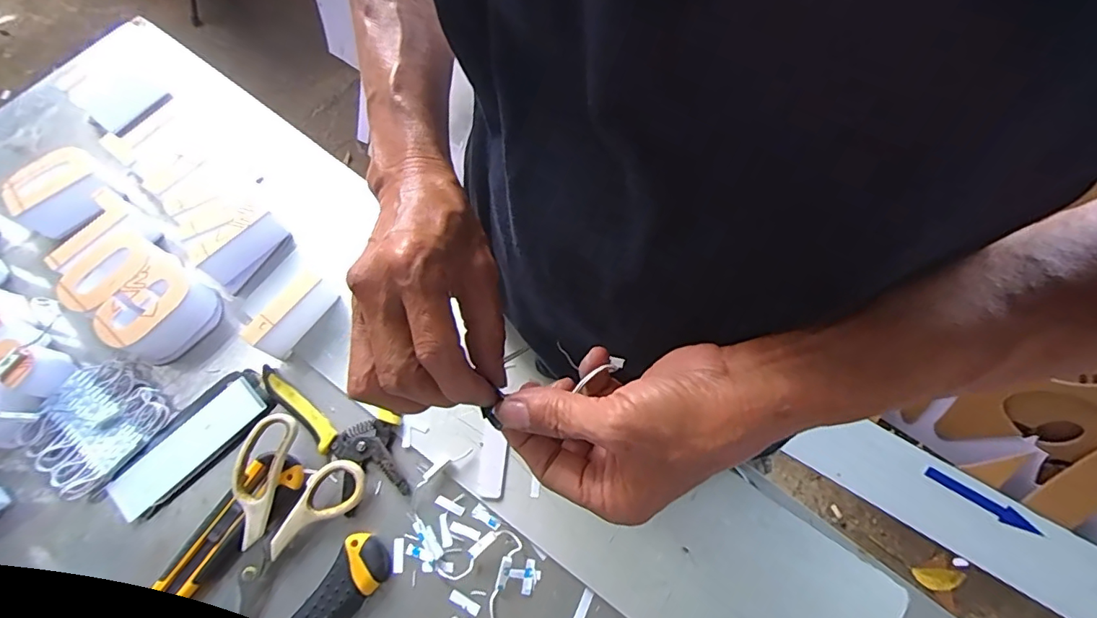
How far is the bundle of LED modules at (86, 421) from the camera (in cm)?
45.8
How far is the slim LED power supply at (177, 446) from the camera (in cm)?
45.1
